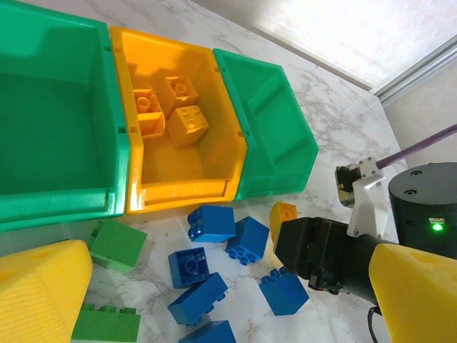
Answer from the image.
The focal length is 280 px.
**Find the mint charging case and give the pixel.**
No mint charging case in view, so I can't say.

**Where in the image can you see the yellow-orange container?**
column 178, row 191

